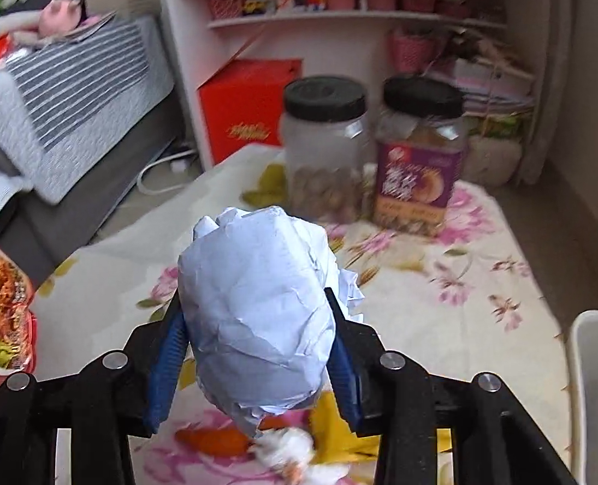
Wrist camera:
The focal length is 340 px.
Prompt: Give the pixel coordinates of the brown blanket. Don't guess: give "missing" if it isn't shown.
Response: missing

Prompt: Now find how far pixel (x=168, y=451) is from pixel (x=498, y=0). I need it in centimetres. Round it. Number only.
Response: 131

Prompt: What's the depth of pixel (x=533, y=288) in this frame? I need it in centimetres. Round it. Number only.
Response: 32

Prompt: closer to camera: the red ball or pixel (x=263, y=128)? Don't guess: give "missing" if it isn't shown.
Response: missing

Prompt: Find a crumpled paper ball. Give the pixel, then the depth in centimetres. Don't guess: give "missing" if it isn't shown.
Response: (x=256, y=311), 9 cm

